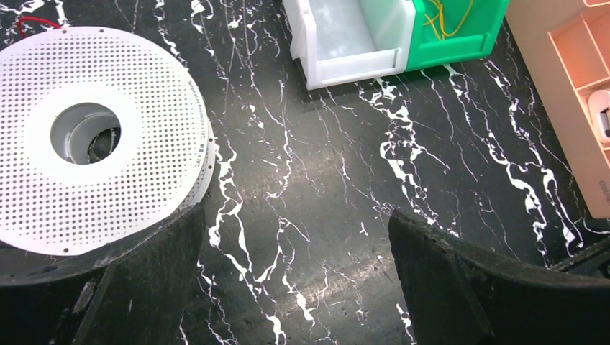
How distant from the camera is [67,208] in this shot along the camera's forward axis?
9.50 inches

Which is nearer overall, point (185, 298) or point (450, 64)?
point (185, 298)

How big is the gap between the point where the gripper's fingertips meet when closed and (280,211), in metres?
0.19

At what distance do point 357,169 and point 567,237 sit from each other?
282mm

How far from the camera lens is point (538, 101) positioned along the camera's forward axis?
0.42 metres

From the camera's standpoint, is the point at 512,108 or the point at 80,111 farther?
the point at 512,108

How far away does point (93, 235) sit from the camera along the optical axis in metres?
0.24

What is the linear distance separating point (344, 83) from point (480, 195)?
0.21 meters

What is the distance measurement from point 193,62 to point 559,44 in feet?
1.52

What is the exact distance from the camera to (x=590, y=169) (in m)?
0.38

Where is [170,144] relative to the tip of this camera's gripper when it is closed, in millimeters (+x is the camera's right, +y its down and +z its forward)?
(-108, -44, 116)

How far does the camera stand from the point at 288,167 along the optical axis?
34.6 centimetres

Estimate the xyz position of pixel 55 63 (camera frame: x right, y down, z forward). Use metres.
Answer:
(-0.211, -0.097, 0.265)

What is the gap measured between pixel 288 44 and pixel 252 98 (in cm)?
8.4

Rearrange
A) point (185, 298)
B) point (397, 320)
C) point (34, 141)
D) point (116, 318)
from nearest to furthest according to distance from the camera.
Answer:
point (116, 318)
point (185, 298)
point (34, 141)
point (397, 320)

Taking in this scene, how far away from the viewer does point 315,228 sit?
0.34 m

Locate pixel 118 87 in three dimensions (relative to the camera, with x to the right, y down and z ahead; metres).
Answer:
(-0.157, -0.077, 0.268)

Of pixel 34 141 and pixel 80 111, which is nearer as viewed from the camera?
pixel 34 141

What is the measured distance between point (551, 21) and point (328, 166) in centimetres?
33.9

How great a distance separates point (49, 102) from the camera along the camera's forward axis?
10.11 inches

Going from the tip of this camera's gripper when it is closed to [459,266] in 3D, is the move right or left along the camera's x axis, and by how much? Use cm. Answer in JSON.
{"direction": "right", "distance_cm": 4.6}

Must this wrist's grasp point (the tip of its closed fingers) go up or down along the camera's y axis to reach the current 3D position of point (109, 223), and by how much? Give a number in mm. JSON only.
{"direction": "down", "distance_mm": 20}

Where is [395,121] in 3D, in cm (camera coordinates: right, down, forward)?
(11.7, -6.5, 37.8)

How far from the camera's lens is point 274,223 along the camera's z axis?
0.33 meters

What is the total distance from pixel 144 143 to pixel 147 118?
0.02 metres

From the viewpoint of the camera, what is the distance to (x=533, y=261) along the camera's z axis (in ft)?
1.22

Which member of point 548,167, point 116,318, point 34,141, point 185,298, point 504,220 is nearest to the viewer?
point 116,318
